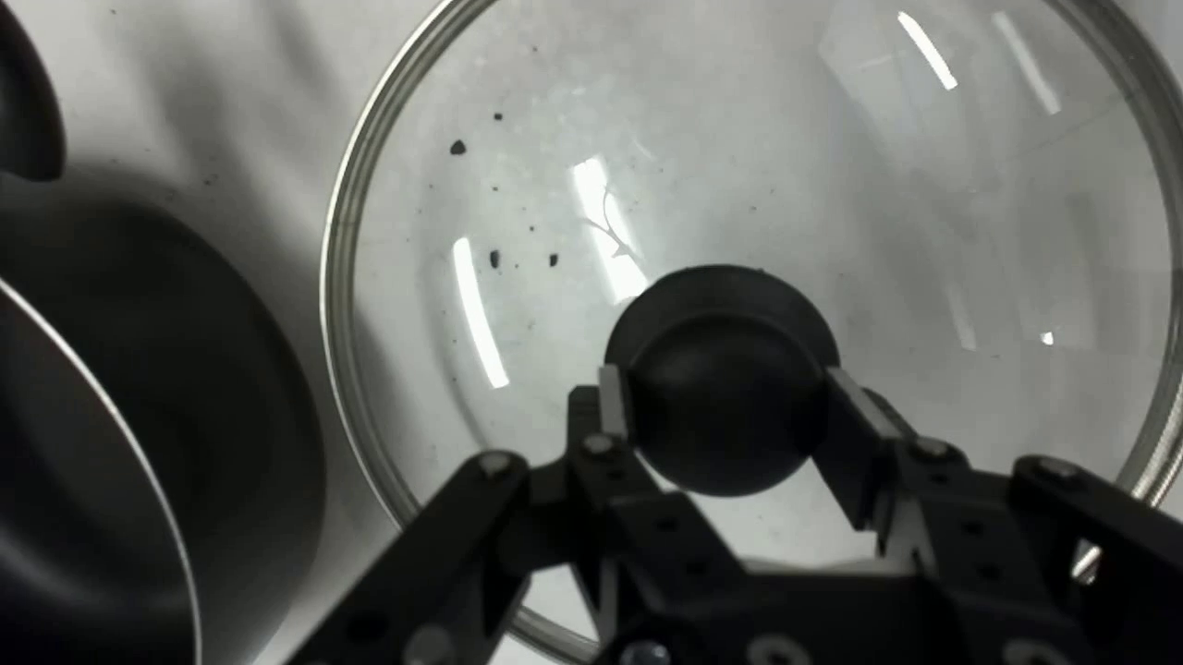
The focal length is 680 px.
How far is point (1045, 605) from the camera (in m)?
0.081
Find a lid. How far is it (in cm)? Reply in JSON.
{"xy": [909, 153], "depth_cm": 23.1}
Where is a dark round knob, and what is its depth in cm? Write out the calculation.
Position in the image: (721, 344)
Opposite edges: (691, 269), (767, 487)
Size in the image = sqrt((767 - 691)^2 + (487 - 269)^2) = 231 px
Actual size: about 5.7 cm
Distance = focal length * actual size / size in the image = 680 * 5.7 / 231 = 16.8 cm
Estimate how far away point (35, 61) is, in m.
0.170
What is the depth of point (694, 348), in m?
0.157
